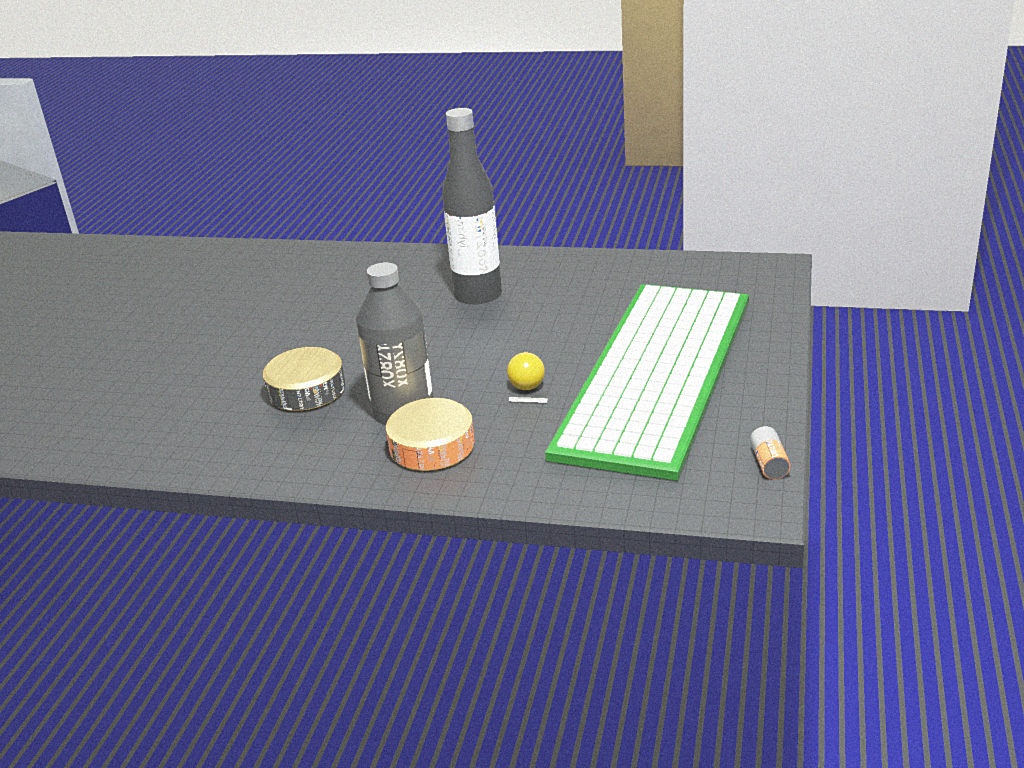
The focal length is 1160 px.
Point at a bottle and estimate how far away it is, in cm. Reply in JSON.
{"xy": [392, 344], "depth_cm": 114.2}
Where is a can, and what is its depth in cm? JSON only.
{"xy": [304, 379], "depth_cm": 122.0}
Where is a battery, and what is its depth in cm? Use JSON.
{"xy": [770, 453], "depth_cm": 106.1}
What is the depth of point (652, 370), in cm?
122.1
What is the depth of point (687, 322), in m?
1.297
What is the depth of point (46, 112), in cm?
538.5
